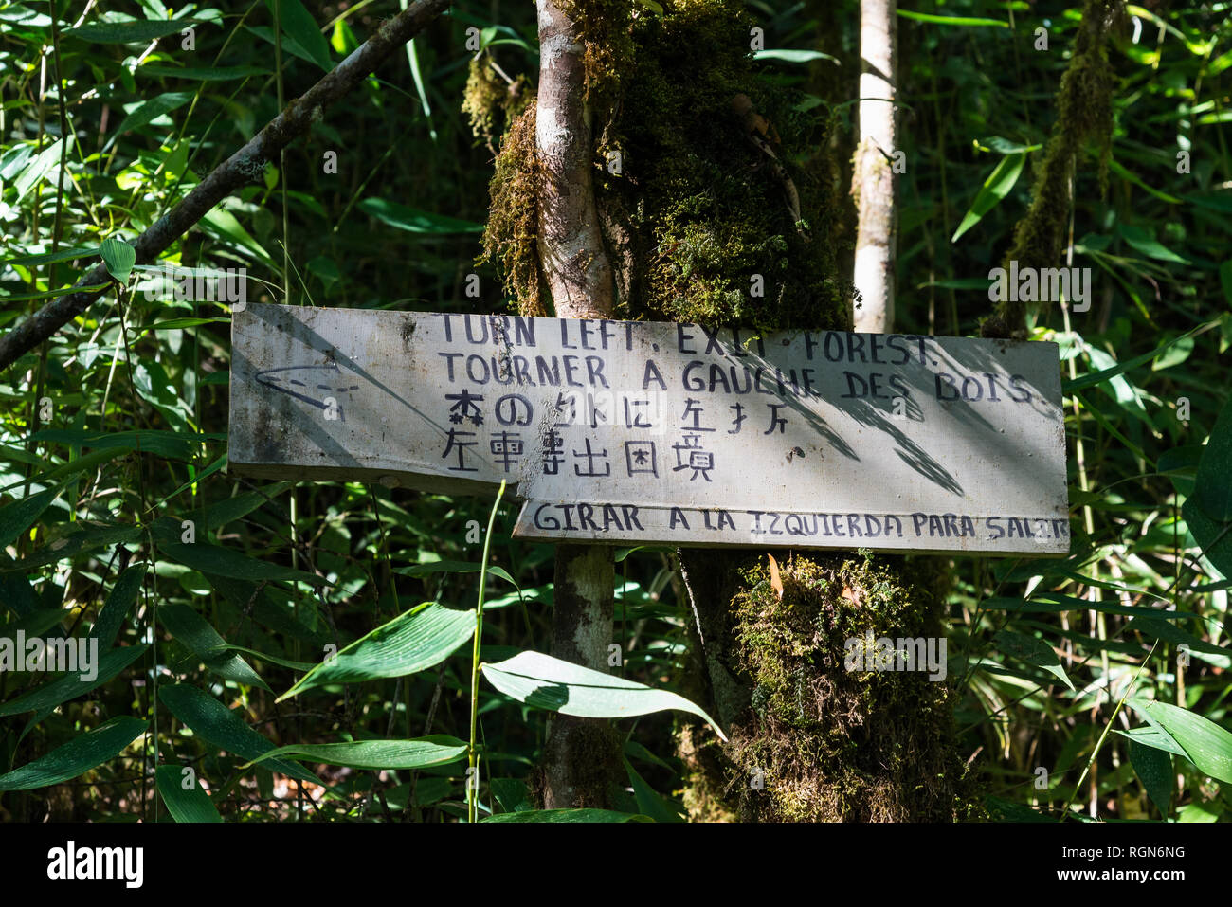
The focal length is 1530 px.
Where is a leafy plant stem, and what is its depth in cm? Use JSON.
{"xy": [476, 669], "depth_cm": 128.4}
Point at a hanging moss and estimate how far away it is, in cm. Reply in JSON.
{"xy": [516, 217], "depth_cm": 152.9}
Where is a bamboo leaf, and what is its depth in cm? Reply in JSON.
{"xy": [582, 689], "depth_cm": 128.2}
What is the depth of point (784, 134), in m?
1.593
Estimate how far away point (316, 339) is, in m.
1.455
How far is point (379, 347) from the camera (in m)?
1.465
